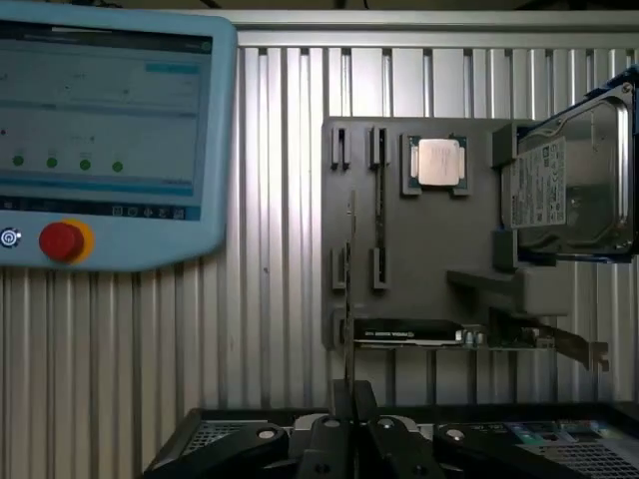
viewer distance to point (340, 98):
38 cm
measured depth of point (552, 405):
36 cm
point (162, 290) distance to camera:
37 cm
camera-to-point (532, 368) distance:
38 cm
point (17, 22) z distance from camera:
34 cm
